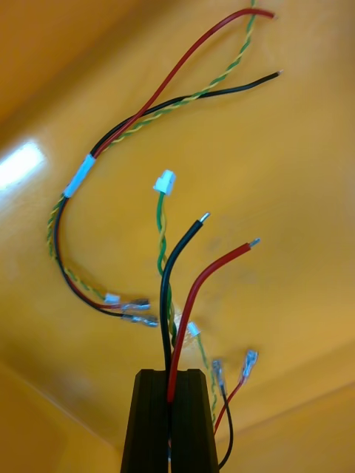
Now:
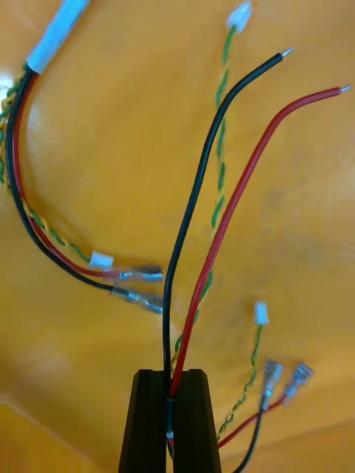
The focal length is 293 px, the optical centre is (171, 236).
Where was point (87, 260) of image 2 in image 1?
[103, 299]
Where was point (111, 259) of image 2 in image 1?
[118, 296]
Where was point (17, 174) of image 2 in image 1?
[59, 251]
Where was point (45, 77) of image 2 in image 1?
[74, 197]
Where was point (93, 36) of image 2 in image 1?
[99, 176]
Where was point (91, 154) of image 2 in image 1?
[102, 235]
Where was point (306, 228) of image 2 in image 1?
[243, 266]
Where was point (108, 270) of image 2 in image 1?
[116, 304]
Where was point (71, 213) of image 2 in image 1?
[92, 270]
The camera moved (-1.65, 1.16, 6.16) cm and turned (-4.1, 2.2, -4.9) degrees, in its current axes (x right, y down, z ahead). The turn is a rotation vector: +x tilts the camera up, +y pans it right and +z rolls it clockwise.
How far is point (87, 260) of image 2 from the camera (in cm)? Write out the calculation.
Same point in image 1: (103, 299)
Lens distortion: small
With the camera's turn undone = (103, 299) rotated by (4.1, -2.2, 4.9) degrees = (88, 271)
Shift in y = 271 - 260 = 11 px
Pixels from centre = 271 - 236 = 35 px
Depth = (focal length * move down - pixels from centre * move ahead) / shift = (293 * 1.16 - 35 * 6.16) / 11 = (339.88 - 215.6) / 11 = 124.28 / 11 = 11.3 cm
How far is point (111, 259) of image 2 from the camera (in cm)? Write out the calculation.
Same point in image 1: (118, 296)
Lens distortion: small
With the camera's turn undone = (118, 296) rotated by (4.1, -2.2, 4.9) degrees = (103, 270)
Shift in y = 270 - 259 = 11 px
Pixels from centre = 270 - 236 = 34 px
Depth = (focal length * move down - pixels from centre * move ahead) / shift = (293 * 1.16 - 34 * 6.16) / 11 = (339.88 - 209.44) / 11 = 130.44 / 11 = 11.9 cm
